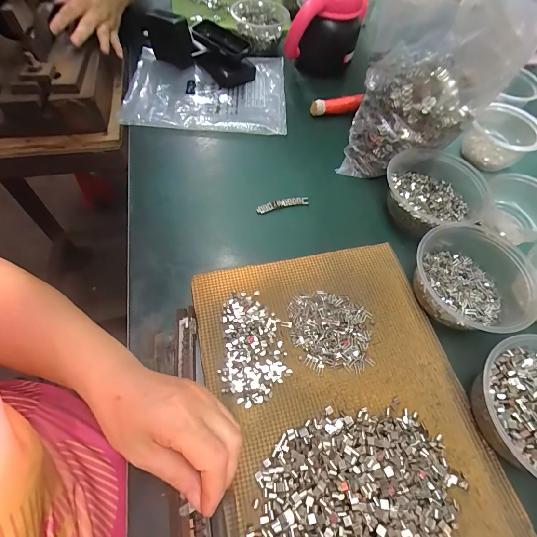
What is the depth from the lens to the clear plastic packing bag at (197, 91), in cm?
58.0
